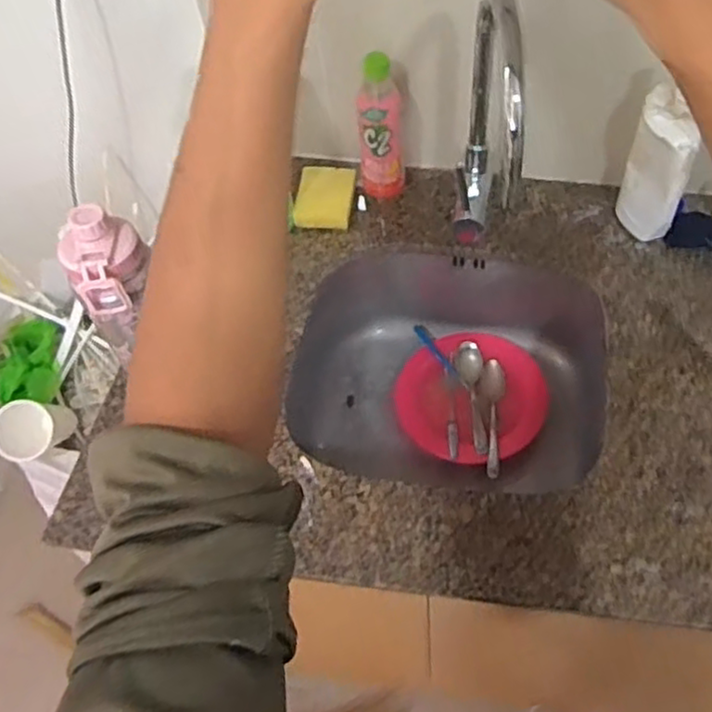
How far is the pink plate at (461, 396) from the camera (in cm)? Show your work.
Opposite edges: (393, 404), (550, 404)
Real span: about 23.4 cm
Apparent span = 550 - 393 = 157 px
Focal length: about 700 px
Depth = focal length * real span / apparent span = 700 * 23.4 / 157 = 104.3 cm
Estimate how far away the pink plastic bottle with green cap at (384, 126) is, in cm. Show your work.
Opposite edges: (377, 51), (383, 200)
Real span: about 20.1 cm
Apparent span = sqrt((383 - 377)^2 + (200 - 51)^2) = 149 px
Depth = focal length * real span / apparent span = 700 * 20.1 / 149 = 94.4 cm
